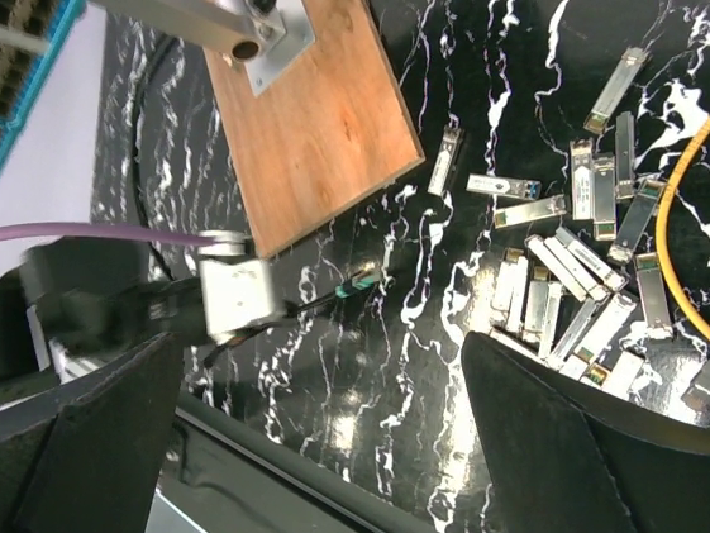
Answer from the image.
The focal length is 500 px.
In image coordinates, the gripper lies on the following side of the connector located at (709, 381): left.
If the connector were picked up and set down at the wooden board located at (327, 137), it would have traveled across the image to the left.
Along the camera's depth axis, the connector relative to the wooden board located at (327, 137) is closer.
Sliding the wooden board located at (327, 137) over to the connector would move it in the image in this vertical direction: down.
